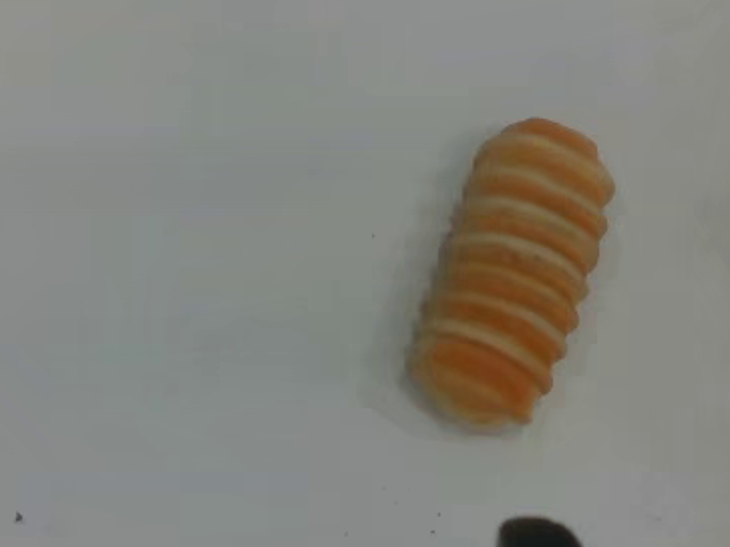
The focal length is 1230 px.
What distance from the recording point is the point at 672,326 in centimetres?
54.3

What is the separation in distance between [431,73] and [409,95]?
0.057 ft

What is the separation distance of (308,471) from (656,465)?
144 millimetres

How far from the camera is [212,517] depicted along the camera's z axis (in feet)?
1.592

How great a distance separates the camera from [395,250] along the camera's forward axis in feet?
1.807

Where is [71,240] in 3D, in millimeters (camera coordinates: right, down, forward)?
(-129, -15, 540)

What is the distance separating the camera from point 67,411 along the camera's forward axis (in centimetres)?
50.2

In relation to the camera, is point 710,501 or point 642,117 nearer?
point 710,501

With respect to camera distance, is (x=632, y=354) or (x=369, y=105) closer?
(x=632, y=354)

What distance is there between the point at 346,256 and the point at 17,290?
0.144 metres

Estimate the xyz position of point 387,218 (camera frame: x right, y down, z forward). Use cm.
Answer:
(1.0, -2.5, 55.8)

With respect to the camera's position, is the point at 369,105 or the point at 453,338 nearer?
the point at 453,338

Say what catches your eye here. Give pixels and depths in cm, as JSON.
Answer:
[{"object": "bread", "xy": [511, 274], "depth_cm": 50.6}]

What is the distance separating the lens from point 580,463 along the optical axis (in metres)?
0.509

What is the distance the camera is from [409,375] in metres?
0.521

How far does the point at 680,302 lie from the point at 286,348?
0.575 feet

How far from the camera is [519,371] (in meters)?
0.492

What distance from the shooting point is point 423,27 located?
61.1 cm
